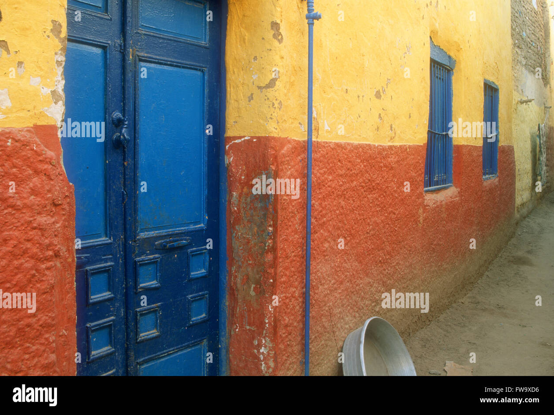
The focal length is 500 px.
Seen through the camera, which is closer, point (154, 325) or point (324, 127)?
point (154, 325)

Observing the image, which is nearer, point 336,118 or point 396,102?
point 336,118

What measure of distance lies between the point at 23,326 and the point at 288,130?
1.80 metres

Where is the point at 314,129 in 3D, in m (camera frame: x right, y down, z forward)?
(0.24, -0.50, 3.24)

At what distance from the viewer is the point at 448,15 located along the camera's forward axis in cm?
553

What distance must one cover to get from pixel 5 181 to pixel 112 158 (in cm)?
80

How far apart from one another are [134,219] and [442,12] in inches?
167

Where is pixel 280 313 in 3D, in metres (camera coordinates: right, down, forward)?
(0.02, 0.64, 3.01)

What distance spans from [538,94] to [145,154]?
1164 centimetres

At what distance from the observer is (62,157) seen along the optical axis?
2.06 meters

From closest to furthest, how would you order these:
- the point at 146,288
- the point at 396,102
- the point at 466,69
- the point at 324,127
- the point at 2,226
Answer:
1. the point at 2,226
2. the point at 146,288
3. the point at 324,127
4. the point at 396,102
5. the point at 466,69

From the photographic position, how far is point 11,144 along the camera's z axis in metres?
1.77

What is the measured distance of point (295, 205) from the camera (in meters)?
3.09

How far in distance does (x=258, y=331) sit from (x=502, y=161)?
6.66m

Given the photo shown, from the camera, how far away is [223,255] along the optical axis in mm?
3142

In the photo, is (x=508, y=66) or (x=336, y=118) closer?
(x=336, y=118)

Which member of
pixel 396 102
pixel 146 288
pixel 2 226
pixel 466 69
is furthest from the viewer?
pixel 466 69

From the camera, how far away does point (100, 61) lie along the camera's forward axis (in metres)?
2.46

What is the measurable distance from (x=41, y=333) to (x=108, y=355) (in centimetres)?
75

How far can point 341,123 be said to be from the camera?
352 centimetres

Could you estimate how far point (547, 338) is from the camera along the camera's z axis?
16.7 ft

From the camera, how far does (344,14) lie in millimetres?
3511

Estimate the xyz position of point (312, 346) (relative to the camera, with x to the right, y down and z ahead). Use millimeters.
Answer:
(231, 915, 3301)
